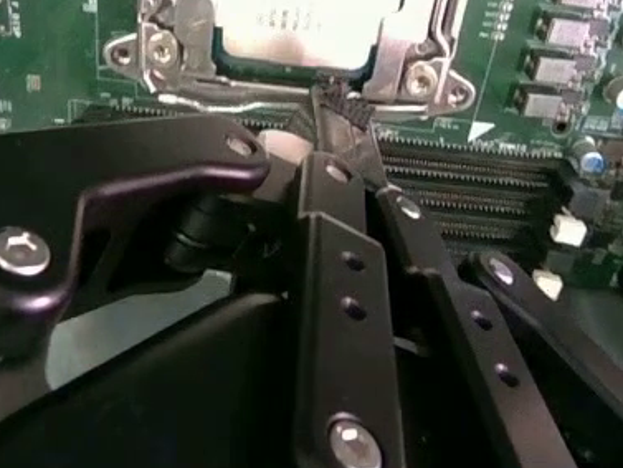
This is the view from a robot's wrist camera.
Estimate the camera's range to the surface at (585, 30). 16.5 cm
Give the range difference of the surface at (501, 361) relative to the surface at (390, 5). -7.2 cm
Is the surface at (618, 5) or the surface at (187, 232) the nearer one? The surface at (187, 232)
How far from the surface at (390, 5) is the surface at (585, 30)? 5.0 cm
